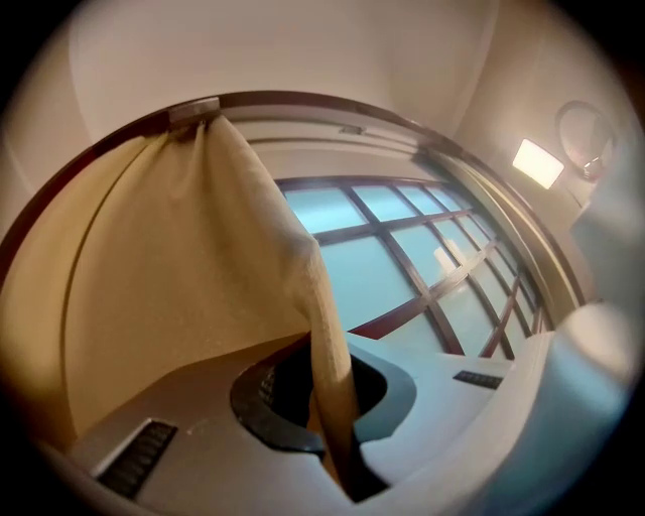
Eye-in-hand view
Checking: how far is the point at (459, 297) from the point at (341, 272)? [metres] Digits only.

0.39

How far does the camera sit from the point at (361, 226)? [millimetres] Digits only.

467

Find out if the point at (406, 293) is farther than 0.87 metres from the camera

No.

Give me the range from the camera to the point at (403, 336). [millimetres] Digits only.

286

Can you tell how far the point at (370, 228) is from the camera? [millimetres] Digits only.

468

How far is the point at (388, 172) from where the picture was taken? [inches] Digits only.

31

